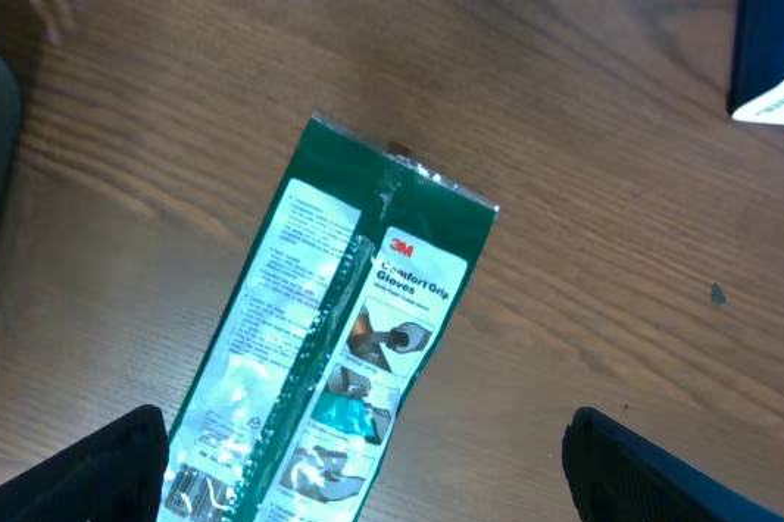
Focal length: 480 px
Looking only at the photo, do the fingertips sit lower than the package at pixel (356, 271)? Yes.
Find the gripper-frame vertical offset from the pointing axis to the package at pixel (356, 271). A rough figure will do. Down 7 centimeters.
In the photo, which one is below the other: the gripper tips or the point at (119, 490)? The point at (119, 490).
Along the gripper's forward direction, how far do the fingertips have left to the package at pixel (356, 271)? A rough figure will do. Approximately 20 centimeters.
